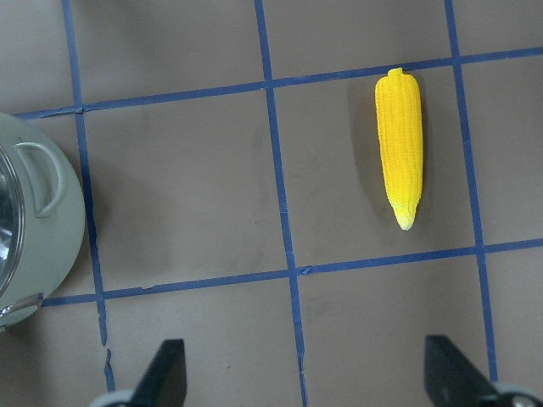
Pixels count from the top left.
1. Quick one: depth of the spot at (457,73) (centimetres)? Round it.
49 cm
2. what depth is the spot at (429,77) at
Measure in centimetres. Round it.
49 cm
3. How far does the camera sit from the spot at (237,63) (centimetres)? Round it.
49 cm
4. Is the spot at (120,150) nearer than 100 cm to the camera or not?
yep
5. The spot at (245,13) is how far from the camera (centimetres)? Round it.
49 cm
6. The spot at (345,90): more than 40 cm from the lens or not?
yep
